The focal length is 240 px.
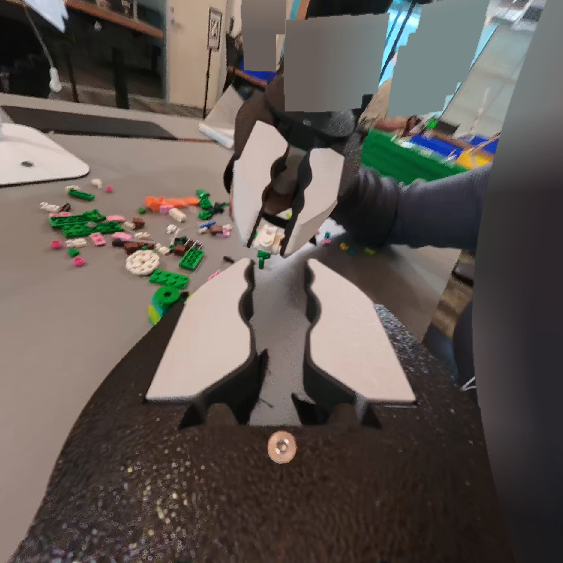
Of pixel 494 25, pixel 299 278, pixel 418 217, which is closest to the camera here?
pixel 299 278

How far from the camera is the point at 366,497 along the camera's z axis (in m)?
0.044

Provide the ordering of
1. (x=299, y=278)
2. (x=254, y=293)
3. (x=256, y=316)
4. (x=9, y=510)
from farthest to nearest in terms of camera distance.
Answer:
(x=299, y=278) > (x=254, y=293) > (x=256, y=316) > (x=9, y=510)

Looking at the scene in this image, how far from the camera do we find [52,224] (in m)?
0.228

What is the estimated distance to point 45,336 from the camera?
163 mm

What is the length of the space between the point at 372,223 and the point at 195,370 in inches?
14.00

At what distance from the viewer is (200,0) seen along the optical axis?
314.8 cm

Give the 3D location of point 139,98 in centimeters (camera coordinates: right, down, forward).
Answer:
(-197.0, -255.7, 331.7)

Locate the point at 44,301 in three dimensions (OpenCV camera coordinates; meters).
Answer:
(-0.177, 0.015, 0.179)

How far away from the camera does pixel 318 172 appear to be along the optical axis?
16.3cm

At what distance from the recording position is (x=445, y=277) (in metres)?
0.428

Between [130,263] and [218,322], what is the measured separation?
0.186 m

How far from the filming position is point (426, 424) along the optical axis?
0.058 meters

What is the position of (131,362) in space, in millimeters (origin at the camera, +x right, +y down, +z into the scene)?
(-44, 24, 71)

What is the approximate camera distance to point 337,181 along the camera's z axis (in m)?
0.167

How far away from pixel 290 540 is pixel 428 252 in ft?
1.789

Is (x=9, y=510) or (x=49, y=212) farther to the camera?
(x=49, y=212)

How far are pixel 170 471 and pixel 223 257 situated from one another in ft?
0.808

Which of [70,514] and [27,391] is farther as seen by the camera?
[27,391]

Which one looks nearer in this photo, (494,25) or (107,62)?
(107,62)

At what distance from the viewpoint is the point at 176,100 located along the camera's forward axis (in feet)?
12.036

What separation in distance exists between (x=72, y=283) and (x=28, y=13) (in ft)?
5.349

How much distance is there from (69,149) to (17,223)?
198mm
